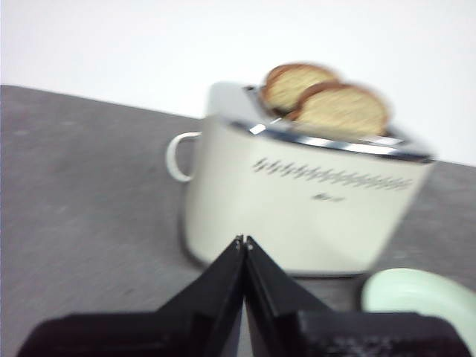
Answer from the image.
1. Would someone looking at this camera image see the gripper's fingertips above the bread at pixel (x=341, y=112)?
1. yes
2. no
2. no
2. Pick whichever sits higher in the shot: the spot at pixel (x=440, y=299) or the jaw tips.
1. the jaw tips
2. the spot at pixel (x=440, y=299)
1. the jaw tips
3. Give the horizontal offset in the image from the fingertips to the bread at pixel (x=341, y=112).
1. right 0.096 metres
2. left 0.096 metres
1. right 0.096 metres
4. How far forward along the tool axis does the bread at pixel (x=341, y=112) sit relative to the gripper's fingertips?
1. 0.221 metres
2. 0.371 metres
1. 0.221 metres
